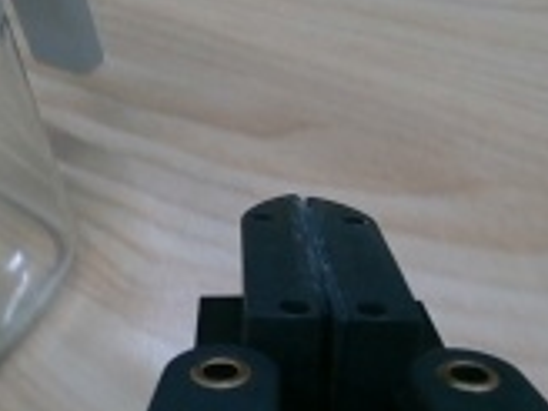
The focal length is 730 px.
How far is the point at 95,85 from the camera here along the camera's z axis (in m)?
0.249

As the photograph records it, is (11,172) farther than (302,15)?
No

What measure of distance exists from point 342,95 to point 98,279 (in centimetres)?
10.2

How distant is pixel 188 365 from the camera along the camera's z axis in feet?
0.241

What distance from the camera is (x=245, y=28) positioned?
269 mm

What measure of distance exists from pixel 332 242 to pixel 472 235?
0.109m

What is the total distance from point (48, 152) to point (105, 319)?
0.227 ft

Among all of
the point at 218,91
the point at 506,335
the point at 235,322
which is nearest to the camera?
the point at 235,322

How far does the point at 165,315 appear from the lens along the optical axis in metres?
0.180

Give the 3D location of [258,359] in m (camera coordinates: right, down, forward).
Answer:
(-0.002, 0.016, 0.075)

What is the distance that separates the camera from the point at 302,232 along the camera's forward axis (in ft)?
0.344

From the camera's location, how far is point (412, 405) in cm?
7.2

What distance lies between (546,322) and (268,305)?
0.116 m

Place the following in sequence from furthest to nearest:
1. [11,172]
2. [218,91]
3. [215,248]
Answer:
1. [218,91]
2. [11,172]
3. [215,248]

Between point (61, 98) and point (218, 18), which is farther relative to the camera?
point (218, 18)

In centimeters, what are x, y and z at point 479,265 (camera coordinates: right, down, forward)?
(5.3, 1.6, 18.9)

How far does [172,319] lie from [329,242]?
0.304ft

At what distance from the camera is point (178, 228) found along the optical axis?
201 mm

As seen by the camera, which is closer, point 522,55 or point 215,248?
point 215,248

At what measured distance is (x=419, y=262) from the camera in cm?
19.0

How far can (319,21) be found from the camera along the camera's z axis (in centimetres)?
27.1

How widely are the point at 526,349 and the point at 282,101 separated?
0.363 ft

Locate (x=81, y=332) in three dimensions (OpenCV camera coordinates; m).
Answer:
(-0.048, 0.031, 0.177)
